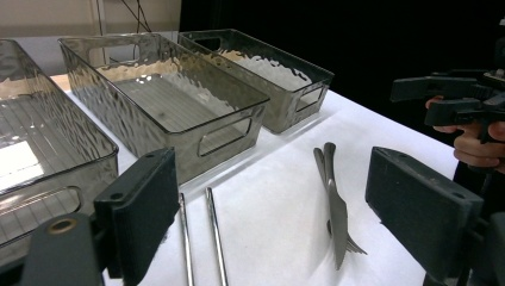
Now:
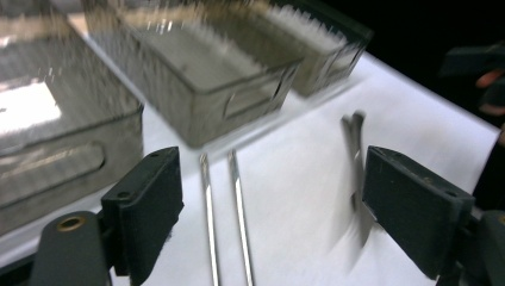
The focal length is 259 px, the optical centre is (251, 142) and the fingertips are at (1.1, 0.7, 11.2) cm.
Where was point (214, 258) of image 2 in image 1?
out of view
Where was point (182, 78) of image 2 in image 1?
[155, 122]
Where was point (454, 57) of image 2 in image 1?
[399, 84]
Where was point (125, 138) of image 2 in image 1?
[101, 181]
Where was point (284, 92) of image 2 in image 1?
[255, 129]
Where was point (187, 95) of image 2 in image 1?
[161, 137]
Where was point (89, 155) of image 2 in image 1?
[65, 201]
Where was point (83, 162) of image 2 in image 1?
[59, 208]
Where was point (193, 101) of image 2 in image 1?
[167, 142]
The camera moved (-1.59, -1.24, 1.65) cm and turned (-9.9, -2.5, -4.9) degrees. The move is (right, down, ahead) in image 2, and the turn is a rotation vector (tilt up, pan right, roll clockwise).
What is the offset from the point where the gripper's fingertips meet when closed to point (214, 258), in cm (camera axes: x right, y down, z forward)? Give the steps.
Same point in image 1: out of view, so can't triangulate
Depth ≈ 20.2 cm
Right of the camera = (x - centre x) * depth / focal length = (214 - 251) * 20.2 / 259 = -2.9 cm
Down from the camera = (y - centre y) * depth / focal length = (258 - 142) * 20.2 / 259 = 9.0 cm
From the fingertips = (right, down, depth) - fingertips = (-2.9, 9.0, 20.2) - (1.1, 0.7, 11.2) = (-4.0, 8.3, 9.0) cm
Between the fingers? no
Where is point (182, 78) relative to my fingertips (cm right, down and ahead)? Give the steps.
Same point in image 1: (155, 122)
Lens distortion: small
Without the rotation = (155, 122) rotated by (9.9, 2.5, 4.9) degrees = (169, 69)
Parallax in x = 169 - 182 = -13 px
Pixels from centre = 169 - 251 = -82 px
Depth = (focal length * move right - pixels from centre * move ahead) / parallax = (259 * (-1.59) - (-82) * 1.65) / (-13) = (-411.81 - (-135.3)) / (-13) = -276.51 / (-13) = 21.3 cm
Right of the camera = (x - centre x) * depth / focal length = (182 - 251) * 21.3 / 259 = -5.7 cm
Down from the camera = (y - centre y) * depth / focal length = (78 - 142) * 21.3 / 259 = -5.3 cm
From the fingertips = (right, down, depth) - fingertips = (-5.7, -5.3, 21.3) - (1.1, 0.7, 11.2) = (-6.8, -6.0, 10.1) cm
Between the fingers? no
